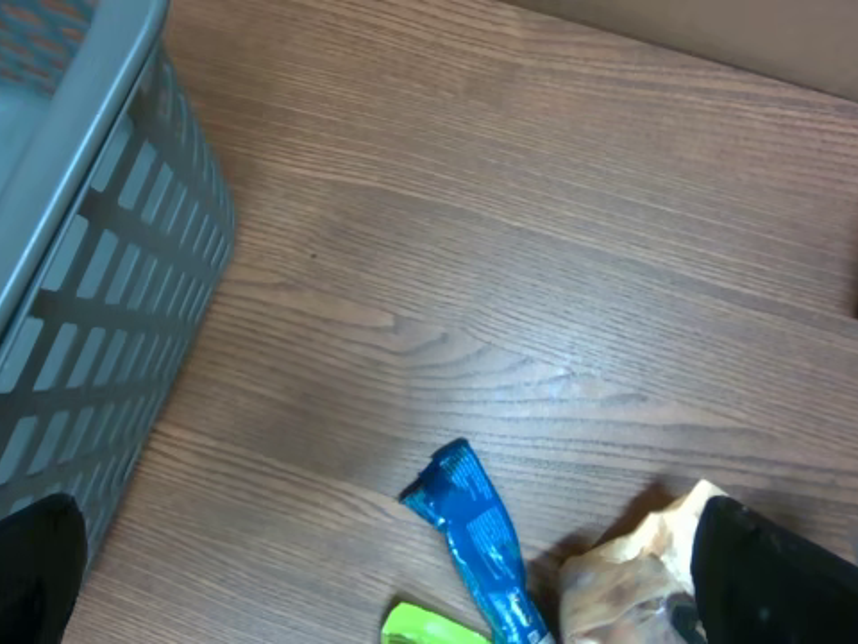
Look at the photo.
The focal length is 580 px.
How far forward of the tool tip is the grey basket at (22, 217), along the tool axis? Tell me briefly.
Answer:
Around 0.070 m to go.
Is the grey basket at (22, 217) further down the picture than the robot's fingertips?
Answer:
No.
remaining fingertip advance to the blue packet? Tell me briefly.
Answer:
0.224 m ahead.
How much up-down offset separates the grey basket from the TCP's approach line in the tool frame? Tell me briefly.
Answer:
0.033 m up relative to the gripper axis.
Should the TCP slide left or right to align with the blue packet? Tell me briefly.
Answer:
Right, I think.
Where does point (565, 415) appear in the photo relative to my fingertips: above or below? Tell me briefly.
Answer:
Point (565, 415) appears above the fingertips in the photo.
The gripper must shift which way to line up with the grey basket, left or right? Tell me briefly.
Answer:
It's left for the grey basket.
